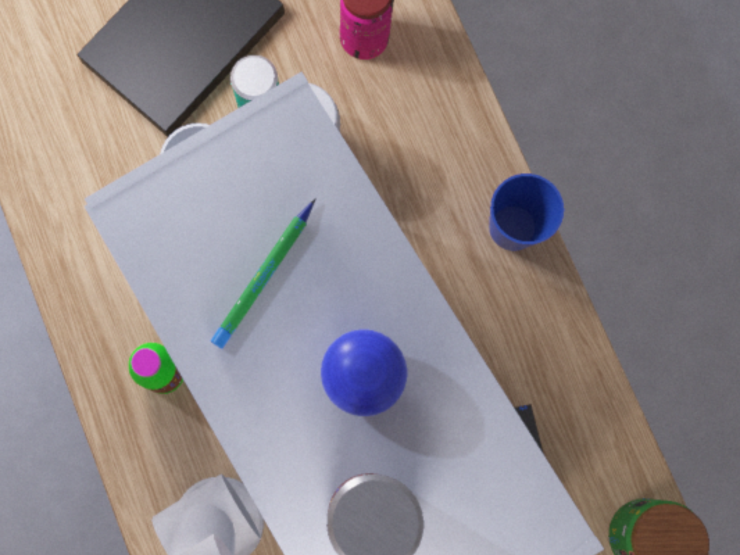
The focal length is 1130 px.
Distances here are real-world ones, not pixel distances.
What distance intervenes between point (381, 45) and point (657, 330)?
0.959 m

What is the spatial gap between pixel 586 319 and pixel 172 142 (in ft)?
1.740

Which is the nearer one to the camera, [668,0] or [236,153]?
[236,153]

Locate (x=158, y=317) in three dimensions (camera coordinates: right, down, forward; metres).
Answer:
(-0.172, 0.032, 0.909)

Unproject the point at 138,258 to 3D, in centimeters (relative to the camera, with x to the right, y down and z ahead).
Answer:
(-19.0, -1.5, 91.7)

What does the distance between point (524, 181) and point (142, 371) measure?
478 mm

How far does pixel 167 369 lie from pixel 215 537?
419 mm

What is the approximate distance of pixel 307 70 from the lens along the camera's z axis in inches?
55.13

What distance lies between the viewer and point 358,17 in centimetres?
127.7

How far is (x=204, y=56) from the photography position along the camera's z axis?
1366 millimetres

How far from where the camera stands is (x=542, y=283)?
4.478ft

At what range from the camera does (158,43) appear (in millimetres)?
1367

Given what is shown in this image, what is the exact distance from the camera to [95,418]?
1321 mm

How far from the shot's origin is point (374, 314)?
915 millimetres

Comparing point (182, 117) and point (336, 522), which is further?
point (182, 117)

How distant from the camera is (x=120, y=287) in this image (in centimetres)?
134.8
